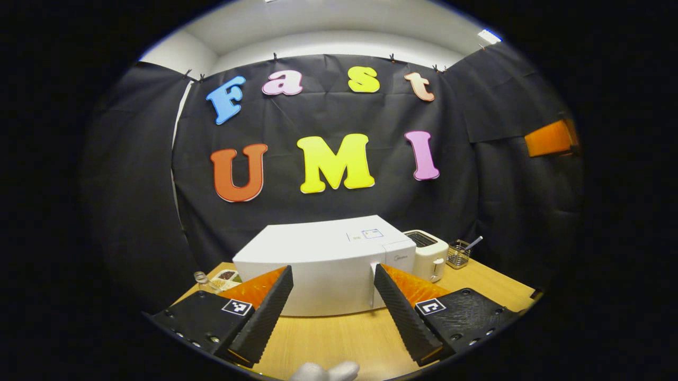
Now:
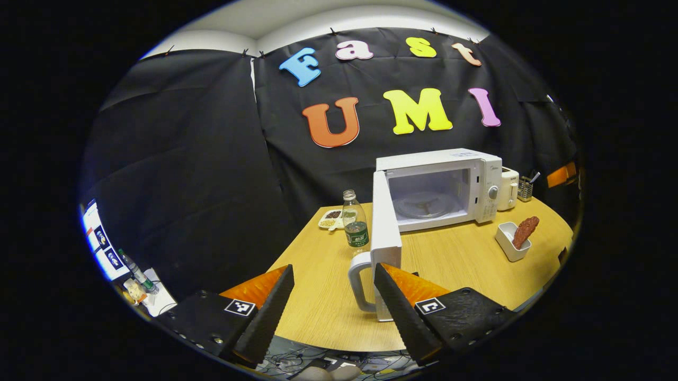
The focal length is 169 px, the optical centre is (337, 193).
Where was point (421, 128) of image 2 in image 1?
[335, 186]
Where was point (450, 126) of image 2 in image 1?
[371, 182]
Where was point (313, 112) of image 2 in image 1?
[220, 158]
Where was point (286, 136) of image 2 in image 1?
[192, 181]
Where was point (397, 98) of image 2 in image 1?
[312, 147]
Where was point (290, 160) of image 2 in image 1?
[193, 208]
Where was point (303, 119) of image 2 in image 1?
[210, 165]
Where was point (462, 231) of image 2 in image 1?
[354, 322]
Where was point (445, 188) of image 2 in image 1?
hidden
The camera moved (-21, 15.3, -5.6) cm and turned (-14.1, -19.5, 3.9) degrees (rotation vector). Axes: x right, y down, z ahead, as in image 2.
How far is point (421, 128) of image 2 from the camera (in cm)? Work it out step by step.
In image 1: (335, 186)
Lens distortion: too large to triangulate
Estimated depth ≈ 75.2 cm
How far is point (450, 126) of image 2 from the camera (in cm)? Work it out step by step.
In image 1: (371, 182)
Lens distortion: too large to triangulate
Estimated depth ≈ 70.4 cm
